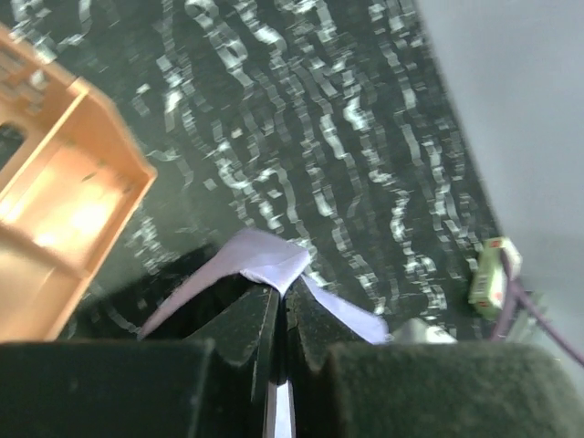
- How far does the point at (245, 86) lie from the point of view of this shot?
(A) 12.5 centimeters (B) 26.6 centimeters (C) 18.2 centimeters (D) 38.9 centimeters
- D
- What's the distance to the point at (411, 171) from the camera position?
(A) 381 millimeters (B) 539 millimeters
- B
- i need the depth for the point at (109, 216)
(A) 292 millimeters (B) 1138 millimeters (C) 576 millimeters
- A
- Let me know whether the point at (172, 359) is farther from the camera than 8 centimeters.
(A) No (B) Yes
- A
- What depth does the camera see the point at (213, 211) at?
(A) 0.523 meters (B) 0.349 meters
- B
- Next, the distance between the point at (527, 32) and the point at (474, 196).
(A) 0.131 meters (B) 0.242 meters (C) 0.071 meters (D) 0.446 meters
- B
